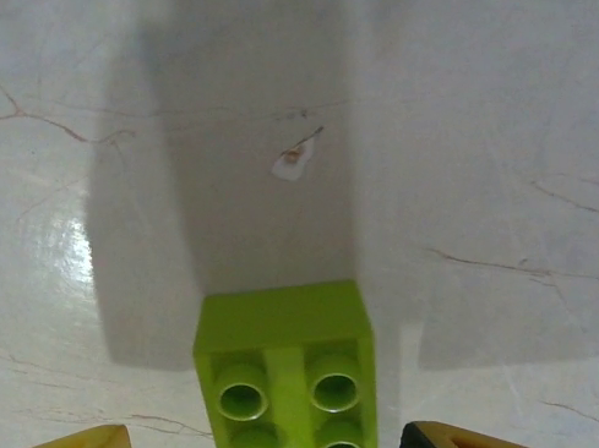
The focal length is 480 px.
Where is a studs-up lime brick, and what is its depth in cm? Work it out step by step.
Location: (282, 355)
Opposite edges: (212, 428), (374, 419)
Size in pixels = sqrt((374 - 212)**2 + (428 - 419)**2) = 162 px
Real size ~ 3.0 cm
Depth = focal length * real size / size in pixels = 480 * 3.0 / 162 = 8.9 cm
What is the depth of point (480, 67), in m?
0.078
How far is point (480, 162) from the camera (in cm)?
8.6
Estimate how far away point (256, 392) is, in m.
0.085
